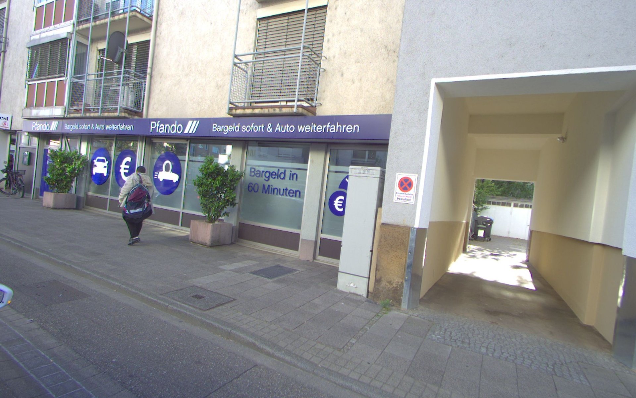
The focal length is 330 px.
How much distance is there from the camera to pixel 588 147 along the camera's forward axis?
5.71m

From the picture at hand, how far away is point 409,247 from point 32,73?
586 inches

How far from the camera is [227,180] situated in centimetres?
745

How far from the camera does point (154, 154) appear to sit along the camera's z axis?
9809 millimetres

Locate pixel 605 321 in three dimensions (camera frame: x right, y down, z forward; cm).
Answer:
(398, 152, 454)

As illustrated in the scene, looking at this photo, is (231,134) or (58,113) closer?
(231,134)

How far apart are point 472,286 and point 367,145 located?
3575 mm

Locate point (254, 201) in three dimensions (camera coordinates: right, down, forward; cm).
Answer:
(-165, -17, 827)

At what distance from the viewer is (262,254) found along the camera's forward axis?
7.15 metres

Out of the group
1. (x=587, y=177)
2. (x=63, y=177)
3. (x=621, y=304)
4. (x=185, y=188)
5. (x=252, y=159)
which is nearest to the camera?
(x=621, y=304)

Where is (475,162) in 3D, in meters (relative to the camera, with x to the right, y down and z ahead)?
(6.40, -1.79, 13.36)

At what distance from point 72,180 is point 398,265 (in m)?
11.3

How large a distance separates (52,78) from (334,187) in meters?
11.2

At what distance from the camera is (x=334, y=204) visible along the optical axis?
682 centimetres

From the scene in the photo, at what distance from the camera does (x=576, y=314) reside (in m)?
5.41

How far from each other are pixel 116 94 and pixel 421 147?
9.27 meters

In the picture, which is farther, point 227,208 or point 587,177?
point 227,208

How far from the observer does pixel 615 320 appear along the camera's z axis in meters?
4.24

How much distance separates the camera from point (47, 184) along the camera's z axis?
1252cm

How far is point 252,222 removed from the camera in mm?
7800

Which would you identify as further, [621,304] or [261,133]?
[261,133]

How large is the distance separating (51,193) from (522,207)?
34.7 metres

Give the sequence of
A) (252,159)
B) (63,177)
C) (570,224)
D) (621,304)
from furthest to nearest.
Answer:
(63,177), (252,159), (570,224), (621,304)
